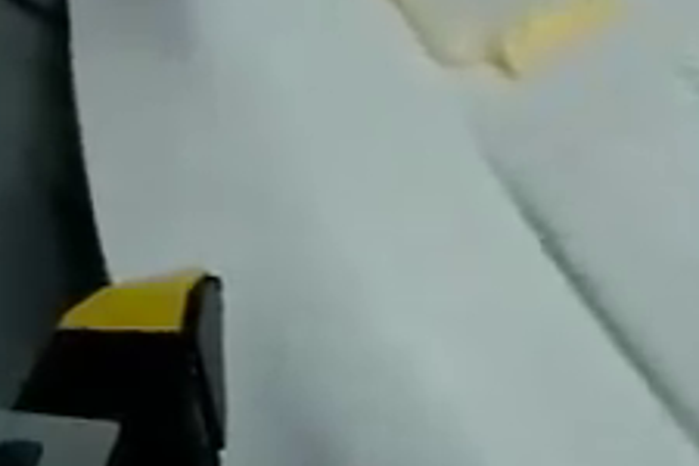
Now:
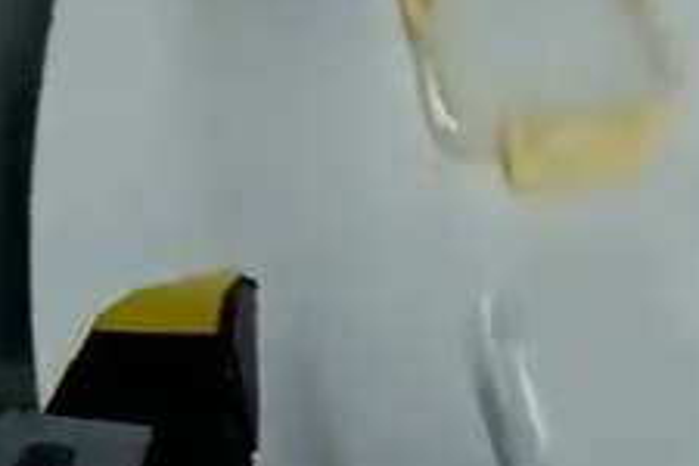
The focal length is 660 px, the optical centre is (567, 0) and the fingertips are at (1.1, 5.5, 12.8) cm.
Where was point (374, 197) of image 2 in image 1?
[397, 108]
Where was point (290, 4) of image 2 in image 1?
out of view
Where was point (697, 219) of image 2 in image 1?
[660, 60]
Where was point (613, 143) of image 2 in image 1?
[574, 24]
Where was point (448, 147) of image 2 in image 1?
[446, 61]
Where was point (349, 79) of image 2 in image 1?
[350, 32]
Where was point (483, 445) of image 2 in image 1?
[541, 256]
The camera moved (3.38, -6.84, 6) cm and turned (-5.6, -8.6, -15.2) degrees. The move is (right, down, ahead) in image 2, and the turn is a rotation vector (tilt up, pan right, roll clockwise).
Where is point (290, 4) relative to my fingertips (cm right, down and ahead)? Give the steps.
In image 1: out of view, so can't triangulate
Depth by eye: about 27.2 cm
Right of the camera: about -12.2 cm
Down from the camera: about 0.2 cm
From the fingertips = (right, down, depth) - fingertips = (-12.2, 0.2, 27.2) - (1.1, 5.5, 12.8) = (-13.3, -5.3, 14.4) cm
Between the fingers? no
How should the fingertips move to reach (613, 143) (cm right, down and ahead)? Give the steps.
In image 1: (574, 24)
Lens distortion: small
With the camera's turn undone = (574, 24) rotated by (5.6, 8.6, 15.2) degrees = (675, -26)
Shift in y = -26 - 143 = -169 px
Pixels from centre = -26 - 0 = -26 px
Depth = (focal length * move down - pixels from centre * move ahead) / shift = (660 * (-6.84) - (-26) * 6) / (-169) = (-4514.4 - (-156)) / (-169) = -4358.4 / (-169) = 25.8 cm
Right of the camera = (x - centre x) * depth / focal length = (613 - 567) * 25.8 / 660 = 1.8 cm
Down from the camera = (y - centre y) * depth / focal length = (143 - 0) * 25.8 / 660 = 5.6 cm
From the fingertips = (right, down, depth) - fingertips = (1.8, 5.6, 25.8) - (1.1, 5.5, 12.8) = (0.7, 0.1, 13.0) cm
Between the fingers? no
